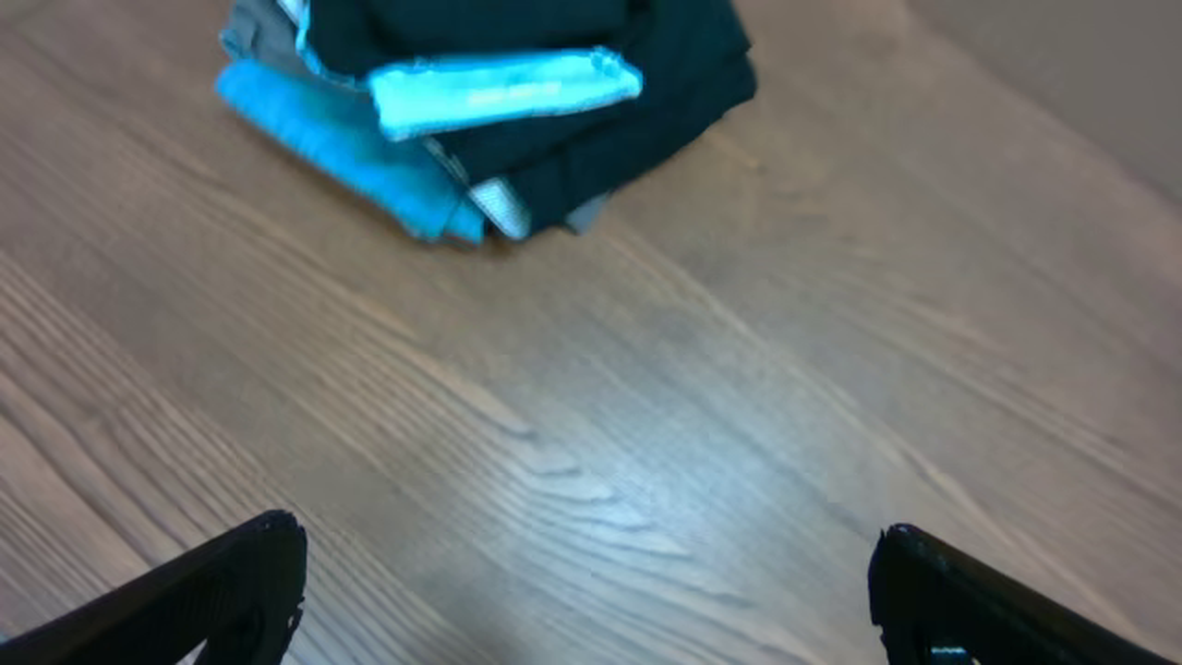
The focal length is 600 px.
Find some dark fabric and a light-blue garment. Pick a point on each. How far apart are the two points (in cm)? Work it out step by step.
Dark fabric: at (366, 34), depth ≈ 32.2 cm
Light-blue garment: at (318, 119), depth ≈ 38.3 cm
Gap across the image ≈ 5.9 cm
Depth gap = 38.3 - 32.2 = 6.1 cm
Distance = sqrt(gap across the image^2 + depth gap^2) = sqrt(5.9^2 + 6.1^2) = 8.5 cm
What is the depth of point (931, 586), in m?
0.080
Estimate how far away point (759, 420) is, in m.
0.428
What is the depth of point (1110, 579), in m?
0.441
